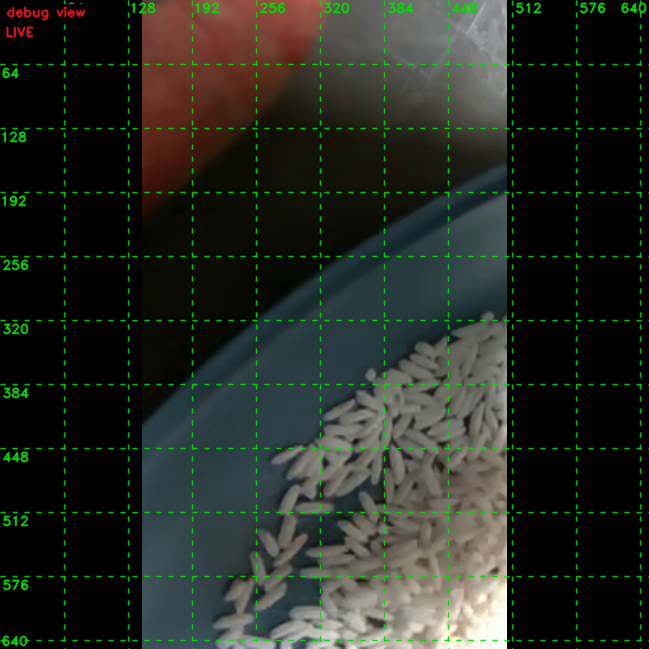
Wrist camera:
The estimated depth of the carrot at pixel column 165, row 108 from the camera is 0.080 meters.
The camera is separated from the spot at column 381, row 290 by 0.091 meters.
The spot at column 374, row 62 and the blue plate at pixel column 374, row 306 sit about 0.039 meters from each other.
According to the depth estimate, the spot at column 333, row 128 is 0.090 meters from the camera.
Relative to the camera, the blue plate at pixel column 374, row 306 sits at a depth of 0.092 meters.
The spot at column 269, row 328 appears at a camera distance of 0.090 meters.
